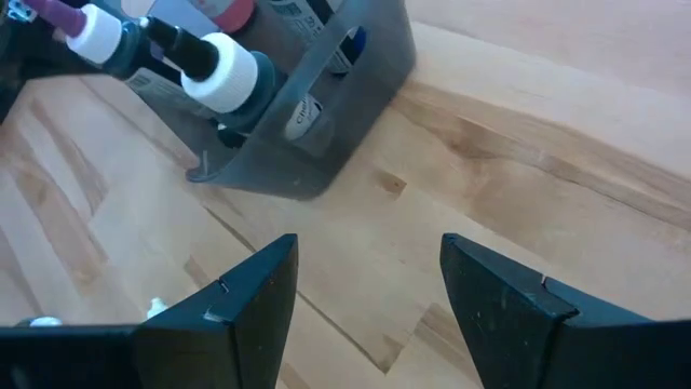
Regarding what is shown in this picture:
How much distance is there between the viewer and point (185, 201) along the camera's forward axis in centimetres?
26.7

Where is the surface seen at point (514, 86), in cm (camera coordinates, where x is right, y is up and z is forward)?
(8.7, 5.4, 17.8)

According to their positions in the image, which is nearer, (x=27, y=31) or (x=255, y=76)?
(x=255, y=76)

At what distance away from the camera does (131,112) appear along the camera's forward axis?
1.078 feet

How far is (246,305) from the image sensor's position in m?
0.063

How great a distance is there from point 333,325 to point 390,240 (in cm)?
5.6

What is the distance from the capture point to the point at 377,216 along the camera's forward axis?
195mm

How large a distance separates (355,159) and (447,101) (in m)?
0.061

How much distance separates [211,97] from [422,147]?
0.361 feet

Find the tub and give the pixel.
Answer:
(313, 103)

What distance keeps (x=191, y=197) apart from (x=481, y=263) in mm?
234

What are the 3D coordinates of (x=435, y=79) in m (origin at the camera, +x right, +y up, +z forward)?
(0.052, 0.065, 0.199)

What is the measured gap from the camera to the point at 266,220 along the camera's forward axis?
0.749 ft

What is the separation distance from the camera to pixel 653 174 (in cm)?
14.4

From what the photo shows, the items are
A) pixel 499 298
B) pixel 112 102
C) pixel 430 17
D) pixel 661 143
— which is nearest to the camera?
pixel 499 298

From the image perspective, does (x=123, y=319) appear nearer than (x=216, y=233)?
No

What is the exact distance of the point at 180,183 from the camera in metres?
0.274

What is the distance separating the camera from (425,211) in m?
0.184
